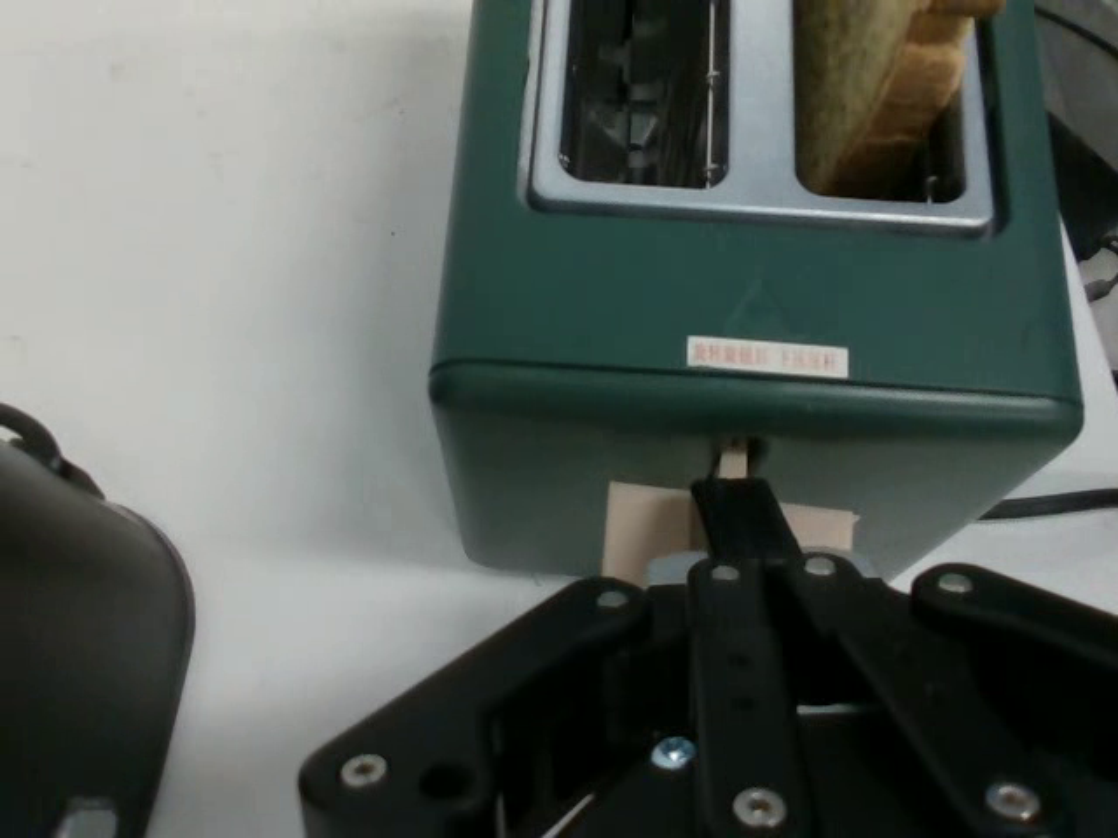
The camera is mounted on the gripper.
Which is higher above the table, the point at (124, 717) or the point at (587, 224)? The point at (587, 224)
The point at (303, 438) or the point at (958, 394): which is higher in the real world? The point at (958, 394)
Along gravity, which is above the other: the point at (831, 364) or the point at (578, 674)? The point at (578, 674)
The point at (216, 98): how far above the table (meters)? ~0.000 metres
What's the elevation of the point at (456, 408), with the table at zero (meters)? ~0.154 metres
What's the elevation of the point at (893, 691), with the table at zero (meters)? ~0.231 metres
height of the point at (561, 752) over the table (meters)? ~0.204 metres
